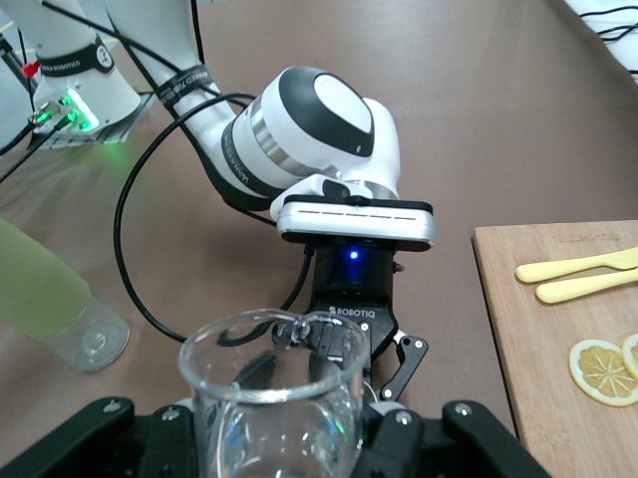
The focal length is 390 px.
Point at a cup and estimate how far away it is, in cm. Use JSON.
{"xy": [273, 375], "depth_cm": 12.9}
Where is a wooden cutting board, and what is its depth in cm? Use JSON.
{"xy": [579, 437], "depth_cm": 31.3}
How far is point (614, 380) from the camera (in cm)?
33.3
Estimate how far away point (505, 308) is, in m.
0.396
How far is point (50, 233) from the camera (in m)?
0.606
